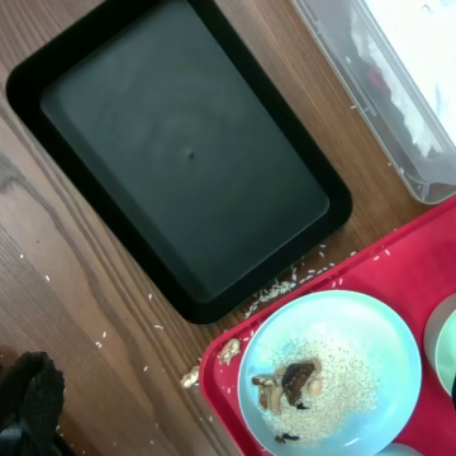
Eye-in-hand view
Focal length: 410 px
Within the frame, could more equal-width items be lined up side by side to the left of the light blue plate @ (390, 332) than to its right?
Yes.
Turning the picture 90 degrees clockwise into portrait, which half would hold the red tray @ (435, 253), the top or bottom?
Bottom.
